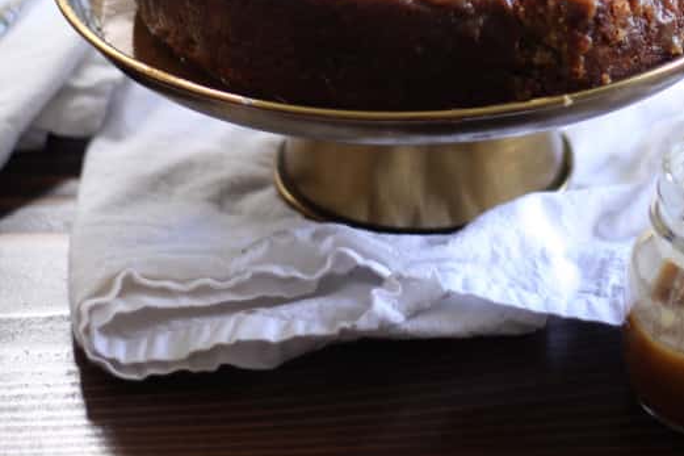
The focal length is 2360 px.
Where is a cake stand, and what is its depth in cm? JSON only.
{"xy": [389, 142], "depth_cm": 83.4}
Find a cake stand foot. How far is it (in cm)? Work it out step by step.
Location: (418, 179)
Opposite edges: (278, 188), (571, 166)
Size in pixels = sqrt((571 - 278)^2 + (188 - 166)^2) = 294 px
Actual size ≈ 11.3 cm
Depth = focal length * actual size / size in pixels = 2360 * 11.3 / 294 = 90.7 cm
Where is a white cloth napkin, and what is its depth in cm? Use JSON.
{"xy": [334, 284], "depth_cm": 86.5}
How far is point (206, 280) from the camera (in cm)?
86.2
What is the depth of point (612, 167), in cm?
93.9
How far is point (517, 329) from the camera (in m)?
0.851
